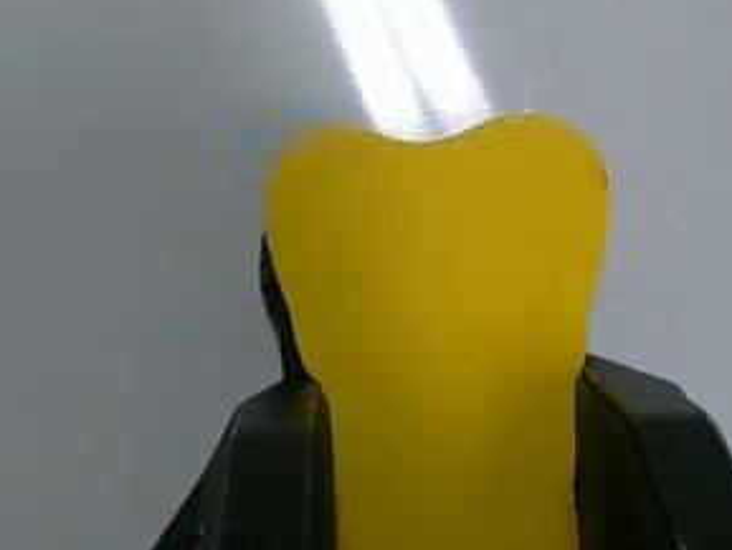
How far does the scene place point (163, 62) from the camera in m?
0.117

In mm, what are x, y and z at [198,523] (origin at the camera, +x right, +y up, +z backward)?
(-12, -18, -73)

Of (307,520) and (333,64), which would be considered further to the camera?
(333,64)

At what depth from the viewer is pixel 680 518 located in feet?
0.228

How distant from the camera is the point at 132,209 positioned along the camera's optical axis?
0.113 m

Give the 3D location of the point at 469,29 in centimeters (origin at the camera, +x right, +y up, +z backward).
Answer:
(1.2, 2.9, -11.9)

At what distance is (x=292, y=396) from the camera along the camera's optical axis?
8.8 centimetres

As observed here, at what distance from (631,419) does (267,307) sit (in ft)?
0.151

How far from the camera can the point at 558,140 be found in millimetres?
96

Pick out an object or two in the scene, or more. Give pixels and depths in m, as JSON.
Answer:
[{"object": "eraser", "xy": [439, 467], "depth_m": 0.088}]

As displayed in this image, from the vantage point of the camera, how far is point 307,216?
94 mm

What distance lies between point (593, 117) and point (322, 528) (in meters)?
0.063

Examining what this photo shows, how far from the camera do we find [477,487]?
0.088 meters

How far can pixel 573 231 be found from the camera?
94 millimetres

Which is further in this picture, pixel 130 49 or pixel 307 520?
pixel 130 49
